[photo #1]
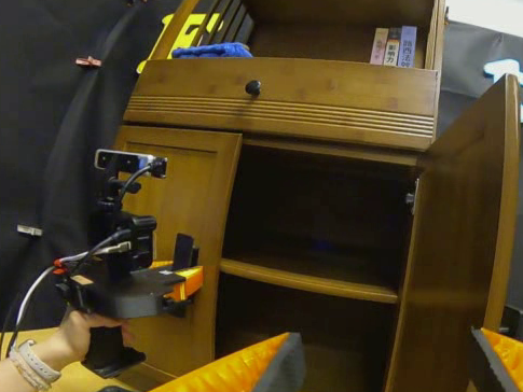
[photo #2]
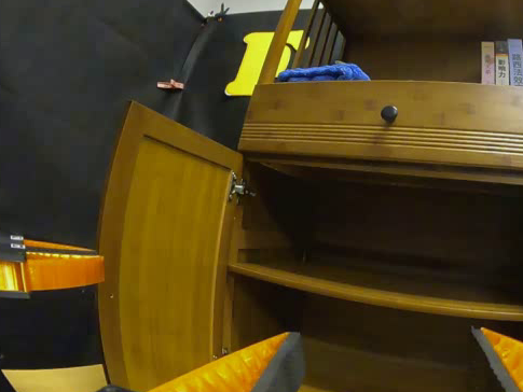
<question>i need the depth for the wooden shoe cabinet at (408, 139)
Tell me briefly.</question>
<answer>Maybe 45.3 cm.</answer>
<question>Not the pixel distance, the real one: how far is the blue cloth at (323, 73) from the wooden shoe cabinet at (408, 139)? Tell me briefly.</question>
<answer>I'd say 25.1 cm.</answer>
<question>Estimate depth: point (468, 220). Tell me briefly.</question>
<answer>The depth is 68.0 cm.</answer>
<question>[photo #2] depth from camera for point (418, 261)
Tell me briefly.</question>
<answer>It's roughly 72.1 cm from the lens.</answer>
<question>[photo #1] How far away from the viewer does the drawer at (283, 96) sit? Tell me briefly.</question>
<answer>Close to 50.8 cm.</answer>
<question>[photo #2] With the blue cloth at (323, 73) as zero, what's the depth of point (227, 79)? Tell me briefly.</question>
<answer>58.2 cm behind.</answer>
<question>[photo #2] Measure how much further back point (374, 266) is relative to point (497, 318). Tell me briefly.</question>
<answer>40.2 cm, approximately.</answer>
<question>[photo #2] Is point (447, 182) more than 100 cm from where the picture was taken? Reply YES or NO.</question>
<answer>NO.</answer>
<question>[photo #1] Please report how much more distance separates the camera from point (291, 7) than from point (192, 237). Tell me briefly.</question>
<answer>40.2 cm farther.</answer>
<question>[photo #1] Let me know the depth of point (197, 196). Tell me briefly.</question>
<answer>54.2 cm.</answer>
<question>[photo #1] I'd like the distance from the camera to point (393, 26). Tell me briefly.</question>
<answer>Close to 82.7 cm.</answer>
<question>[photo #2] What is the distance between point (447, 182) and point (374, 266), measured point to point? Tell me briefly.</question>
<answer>It's about 38.0 cm.</answer>
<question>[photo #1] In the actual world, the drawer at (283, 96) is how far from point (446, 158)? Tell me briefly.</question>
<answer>Best guess: 30.0 cm.</answer>
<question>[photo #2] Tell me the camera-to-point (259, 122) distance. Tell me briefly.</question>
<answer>The camera is 60.4 cm from point (259, 122).</answer>
